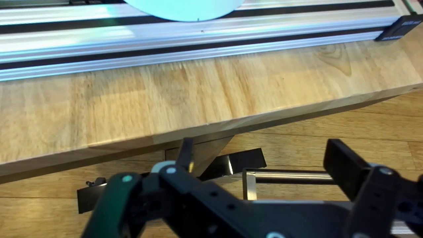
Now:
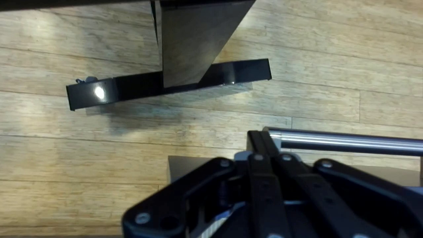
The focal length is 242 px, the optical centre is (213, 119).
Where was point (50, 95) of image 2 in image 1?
[60, 198]
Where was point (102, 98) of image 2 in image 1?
hidden
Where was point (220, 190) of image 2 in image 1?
on the gripper
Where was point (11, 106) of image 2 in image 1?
[22, 212]
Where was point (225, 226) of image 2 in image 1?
on the gripper
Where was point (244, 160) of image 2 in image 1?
on the gripper
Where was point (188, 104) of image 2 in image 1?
hidden
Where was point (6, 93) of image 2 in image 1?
[19, 199]
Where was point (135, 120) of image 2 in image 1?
hidden
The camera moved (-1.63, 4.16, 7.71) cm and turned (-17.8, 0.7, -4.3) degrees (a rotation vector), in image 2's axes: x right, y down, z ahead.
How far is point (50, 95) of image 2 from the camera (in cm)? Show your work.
Match in image 1: (60, 198)
Lens distortion: small
Without the rotation = (60, 198) rotated by (17.8, -0.7, 4.3) degrees = (60, 109)
Disparity in y = 109 - 95 = 14 px
Pixels from centre = 109 - 119 = -10 px
Depth = (focal length * move down - pixels from centre * move ahead) / disparity = (242 * 4.16 - (-10) * 7.71) / 14 = (1006.72 - (-77.1)) / 14 = 1083.82 / 14 = 77.4 cm
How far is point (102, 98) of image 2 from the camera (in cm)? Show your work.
Match in image 1: hidden, so can't triangulate
Depth by eye ≈ 67.8 cm
